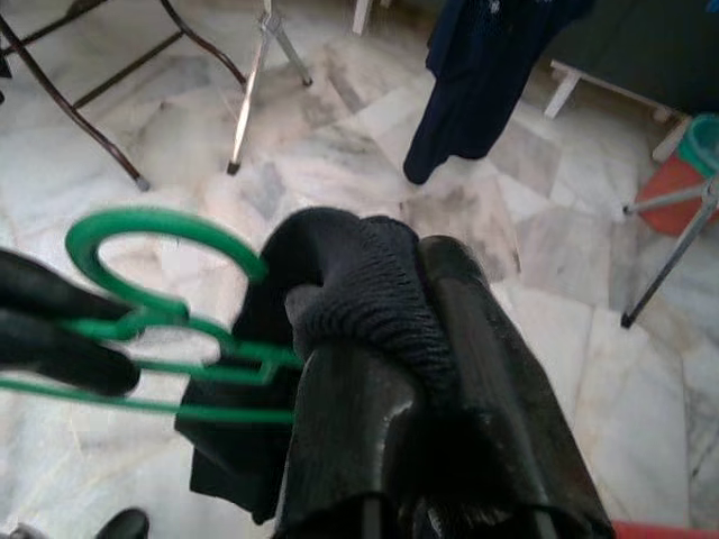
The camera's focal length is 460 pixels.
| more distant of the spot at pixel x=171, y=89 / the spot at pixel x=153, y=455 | spot at pixel x=171, y=89 |
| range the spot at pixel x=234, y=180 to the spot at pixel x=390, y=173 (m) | 0.4 |
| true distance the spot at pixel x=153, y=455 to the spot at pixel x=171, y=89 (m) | 1.0 |
